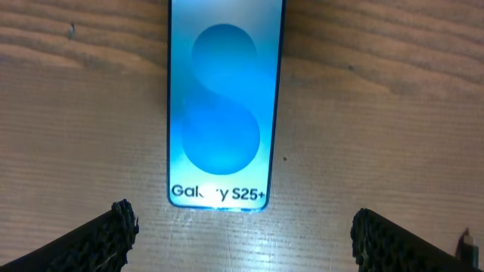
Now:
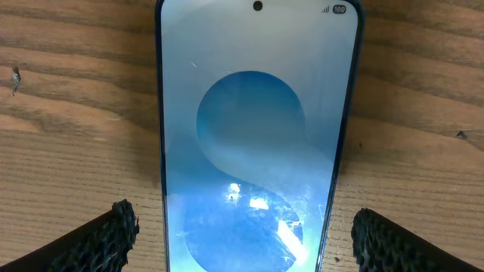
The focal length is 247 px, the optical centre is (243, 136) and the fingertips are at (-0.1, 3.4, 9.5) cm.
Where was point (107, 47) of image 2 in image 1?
[135, 11]
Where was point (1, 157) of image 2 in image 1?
[53, 87]
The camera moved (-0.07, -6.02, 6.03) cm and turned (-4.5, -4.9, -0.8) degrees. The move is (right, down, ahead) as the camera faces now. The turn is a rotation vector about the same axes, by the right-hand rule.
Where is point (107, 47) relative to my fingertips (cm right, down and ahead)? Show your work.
Same point in image 1: (135, 11)
Lens distortion: small
With the camera's turn undone = (135, 11) rotated by (4.5, 4.9, 0.8) degrees = (157, -11)
Parallax in y = -11 − 47 = -58 px
Pixels from centre = -11 − 136 = -147 px
Depth = (focal length × move down − pixels from centre × move ahead) / parallax = (247 × (-6.02) − (-147) × 6.03) / (-58) = (-1486.94 − (-886.41)) / (-58) = -600.53 / (-58) = 10.4 cm
Right of the camera = (x − centre x) × depth / focal length = (107 − 243) × 10.4 / 247 = -5.7 cm
Down from the camera = (y − centre y) × depth / focal length = (47 − 136) × 10.4 / 247 = -3.7 cm
Offset = (right, down, depth) − fingertips = (-5.7, -3.7, 10.4) − (-0.1, 3.4, 9.5) = (-5.6, -7.1, 0.9) cm
Between the fingers? no
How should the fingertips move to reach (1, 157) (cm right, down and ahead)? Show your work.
Same point in image 1: (53, 87)
Lens distortion: small
With the camera's turn undone = (53, 87) rotated by (4.5, 4.9, 0.8) degrees = (82, 68)
Parallax in y = 68 − 157 = -89 px
Pixels from centre = 68 − 136 = -68 px
Depth = (focal length × move down − pixels from centre × move ahead) / parallax = (247 × (-6.02) − (-68) × 6.03) / (-89) = (-1486.94 − (-410.04)) / (-89) = -1076.9 / (-89) = 12.1 cm
Right of the camera ≈ -12.0 cm
Down from the camera ≈ 1.1 cm
Offset = (right, down, depth) − fingertips = (-12.0, 1.1, 12.1) − (-0.1, 3.4, 9.5) = (-11.9, -2.3, 2.6) cm
Between the fingers? no
